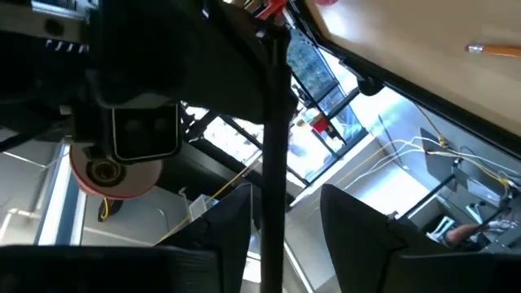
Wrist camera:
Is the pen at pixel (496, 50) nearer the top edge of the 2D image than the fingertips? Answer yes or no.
yes
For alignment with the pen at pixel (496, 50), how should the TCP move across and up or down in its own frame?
right: 0.215 m; up: 0.060 m
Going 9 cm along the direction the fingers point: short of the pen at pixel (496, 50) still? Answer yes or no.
yes
